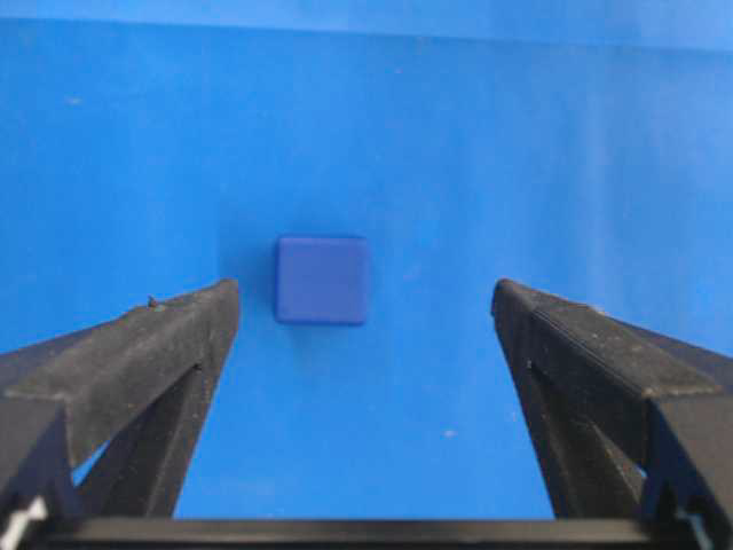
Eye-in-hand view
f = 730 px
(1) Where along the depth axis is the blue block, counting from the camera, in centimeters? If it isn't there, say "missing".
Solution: The picture puts the blue block at a depth of 29.8 centimeters.
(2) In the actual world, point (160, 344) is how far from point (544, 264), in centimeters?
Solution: Point (160, 344) and point (544, 264) sit about 25.5 centimeters from each other.
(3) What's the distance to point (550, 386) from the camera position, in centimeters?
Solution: Looking through the camera, point (550, 386) is about 13.8 centimeters away.
